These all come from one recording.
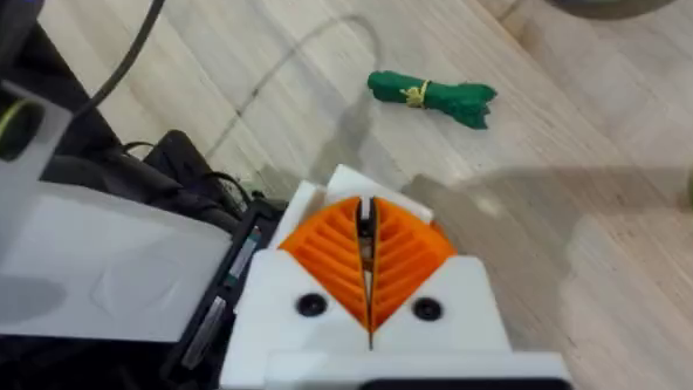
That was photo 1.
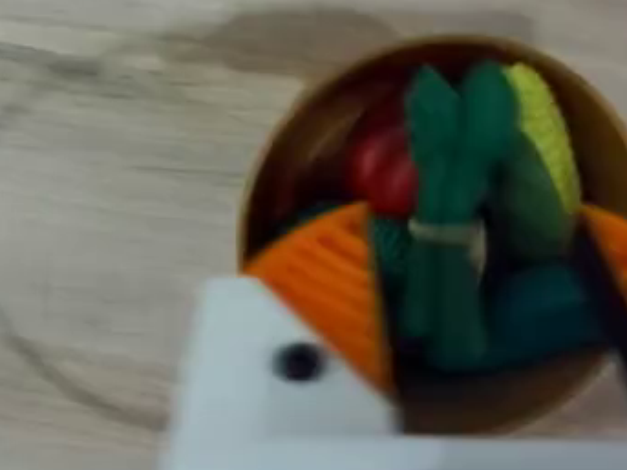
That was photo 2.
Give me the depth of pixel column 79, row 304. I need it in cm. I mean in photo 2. 32.1 cm, roughly.
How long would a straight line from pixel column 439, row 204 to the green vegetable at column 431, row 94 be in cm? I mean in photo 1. About 9.2 cm.
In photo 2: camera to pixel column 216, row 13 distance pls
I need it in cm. Approximately 30.3 cm.
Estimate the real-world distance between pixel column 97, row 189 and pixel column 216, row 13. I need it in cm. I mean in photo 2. I get 9.9 cm.
